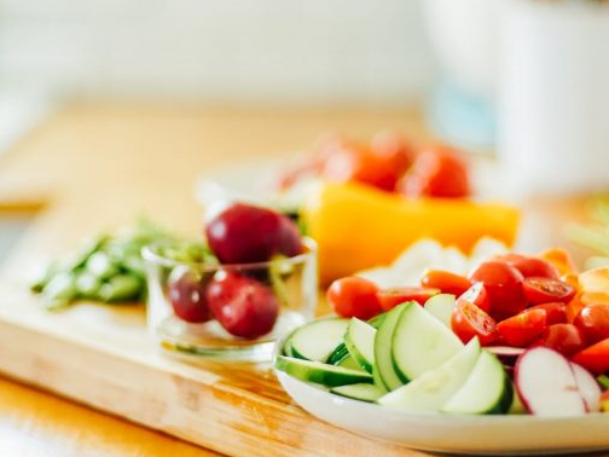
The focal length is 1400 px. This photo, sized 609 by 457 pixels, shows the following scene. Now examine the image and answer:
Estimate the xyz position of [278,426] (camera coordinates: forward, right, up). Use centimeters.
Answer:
(93, -2, -13)

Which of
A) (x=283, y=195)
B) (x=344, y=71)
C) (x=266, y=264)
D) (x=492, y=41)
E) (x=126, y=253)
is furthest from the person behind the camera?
(x=344, y=71)

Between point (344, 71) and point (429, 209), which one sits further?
point (344, 71)

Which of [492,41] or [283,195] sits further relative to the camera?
[492,41]

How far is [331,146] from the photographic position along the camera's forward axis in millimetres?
1538

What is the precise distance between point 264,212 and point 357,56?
1.45m

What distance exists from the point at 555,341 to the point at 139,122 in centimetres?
153

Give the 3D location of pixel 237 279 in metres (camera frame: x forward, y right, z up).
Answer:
(1.02, -0.05, -0.04)

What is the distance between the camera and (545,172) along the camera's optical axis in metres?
1.82

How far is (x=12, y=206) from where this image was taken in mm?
1780

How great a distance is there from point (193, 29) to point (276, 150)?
0.49m

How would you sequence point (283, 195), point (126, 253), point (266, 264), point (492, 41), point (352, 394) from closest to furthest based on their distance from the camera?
1. point (352, 394)
2. point (266, 264)
3. point (126, 253)
4. point (283, 195)
5. point (492, 41)

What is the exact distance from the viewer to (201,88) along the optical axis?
8.15 feet

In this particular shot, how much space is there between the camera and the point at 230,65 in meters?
2.48

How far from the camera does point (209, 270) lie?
1.03m

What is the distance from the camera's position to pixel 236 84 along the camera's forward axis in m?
2.48

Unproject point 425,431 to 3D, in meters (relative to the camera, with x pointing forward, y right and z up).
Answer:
(0.82, 0.07, -0.12)

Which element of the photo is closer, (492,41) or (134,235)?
(134,235)

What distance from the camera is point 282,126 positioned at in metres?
2.27

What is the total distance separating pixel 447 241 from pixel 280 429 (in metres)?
0.47

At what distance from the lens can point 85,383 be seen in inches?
42.4

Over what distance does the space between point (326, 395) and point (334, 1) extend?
5.50ft

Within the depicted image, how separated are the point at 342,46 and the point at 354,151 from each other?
1.04 m
